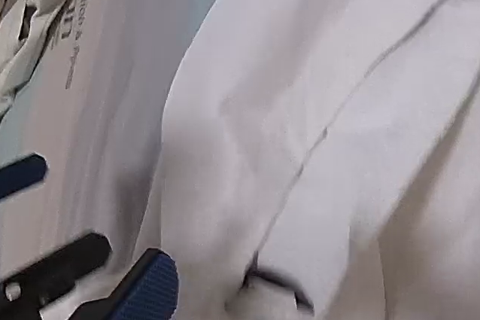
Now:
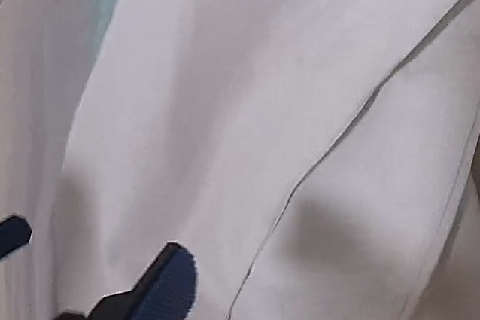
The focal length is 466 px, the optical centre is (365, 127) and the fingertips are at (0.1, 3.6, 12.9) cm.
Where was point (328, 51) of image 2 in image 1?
out of view
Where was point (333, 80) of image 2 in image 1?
[405, 2]
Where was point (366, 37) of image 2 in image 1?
out of view
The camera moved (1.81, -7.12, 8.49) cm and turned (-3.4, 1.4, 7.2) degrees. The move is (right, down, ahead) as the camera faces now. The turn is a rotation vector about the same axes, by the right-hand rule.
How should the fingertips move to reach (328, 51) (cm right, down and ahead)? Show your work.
Same point in image 1: out of view, so can't triangulate
Estimated depth ≈ 16.6 cm
Right of the camera = (x − centre x) × depth ÷ focal length = (328 − 365) × 16.6 ÷ 466 = -1.3 cm
Down from the camera = (y − centre y) × depth ÷ focal length = (51 − 127) × 16.6 ÷ 466 = -2.7 cm
From the fingertips = (right, down, depth) − fingertips = (-1.3, -2.7, 16.6) − (0.1, 3.6, 12.9) = (-1.4, -6.3, 3.7) cm
Is that point where the fingertips would close? no
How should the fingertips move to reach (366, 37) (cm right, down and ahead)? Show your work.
Same point in image 1: out of view, so can't triangulate
Estimated depth ≈ 16.2 cm
Right of the camera = (x − centre x) × depth ÷ focal length = (366 − 365) × 16.2 ÷ 466 = 0.0 cm
Down from the camera = (y − centre y) × depth ÷ focal length = (37 − 127) × 16.2 ÷ 466 = -3.1 cm
From the fingertips = (right, down, depth) − fingertips = (0.0, -3.1, 16.2) − (0.1, 3.6, 12.9) = (-0.1, -6.7, 3.3) cm
Is that point where the fingertips would close? no
